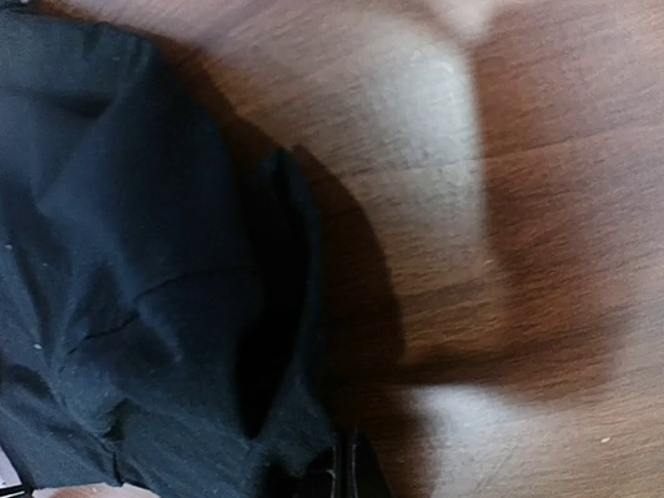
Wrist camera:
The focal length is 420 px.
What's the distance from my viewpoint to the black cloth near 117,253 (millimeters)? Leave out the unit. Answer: 96
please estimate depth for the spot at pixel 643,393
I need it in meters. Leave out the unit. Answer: 0.081
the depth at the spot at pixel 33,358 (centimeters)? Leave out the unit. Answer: 20.4
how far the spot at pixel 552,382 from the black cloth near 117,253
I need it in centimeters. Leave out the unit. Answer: 11.1
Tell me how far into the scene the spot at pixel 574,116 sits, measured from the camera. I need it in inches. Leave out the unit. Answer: 2.8
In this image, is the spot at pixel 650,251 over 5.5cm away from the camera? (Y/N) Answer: Y
